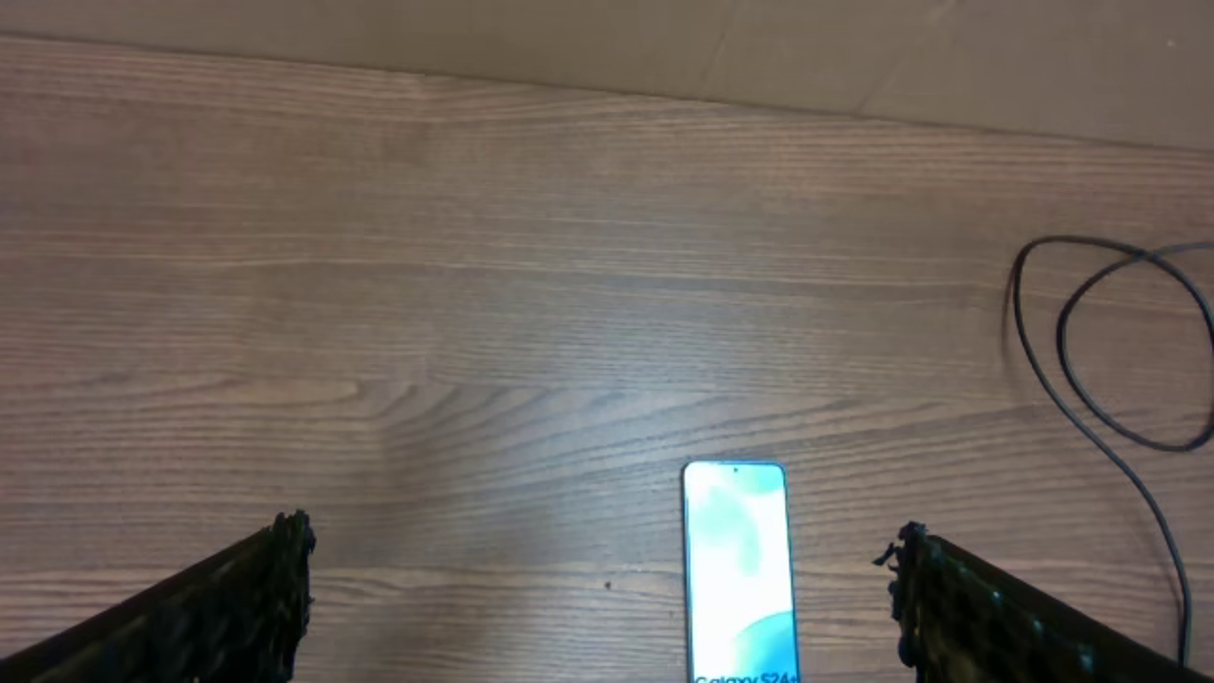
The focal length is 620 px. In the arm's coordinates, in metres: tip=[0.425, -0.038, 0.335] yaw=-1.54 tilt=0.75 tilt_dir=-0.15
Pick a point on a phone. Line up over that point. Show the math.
Phone: at (735, 492)
Going straight down, the gripper lands at: (523, 527)
Error right in the image ≈ 0.147 m
Error up in the image ≈ 0.024 m
Image right, in the arm's axes = (cos(yaw), sin(yaw)) = (cos(-1.54), sin(-1.54)) = (0.031, -1.000)
Image up, in the arm's axes = (-sin(yaw), cos(yaw)) = (1.000, 0.031)
Move = error right * image right + error up * image up = 0.147 * (0.031, -1.000) + 0.024 * (1.000, 0.031) = (0.029, -0.146) m
New position = tip + move = (0.425, -0.038) + (0.029, -0.146) = (0.454, -0.184) m
Distance to move = sqrt(0.029^2 + (-0.146)^2) = 0.149 m
Already lined up (within 0.02 m)? 0.149 >= 0.02, so no
